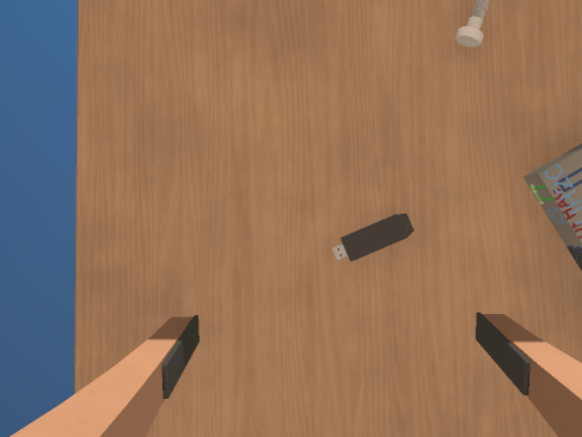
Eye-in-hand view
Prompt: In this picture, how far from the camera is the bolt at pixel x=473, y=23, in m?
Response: 0.260 m

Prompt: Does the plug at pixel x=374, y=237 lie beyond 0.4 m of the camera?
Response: No

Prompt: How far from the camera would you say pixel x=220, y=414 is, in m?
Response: 0.281 m

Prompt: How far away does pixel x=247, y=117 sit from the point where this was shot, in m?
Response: 0.282 m

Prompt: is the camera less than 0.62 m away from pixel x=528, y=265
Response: Yes

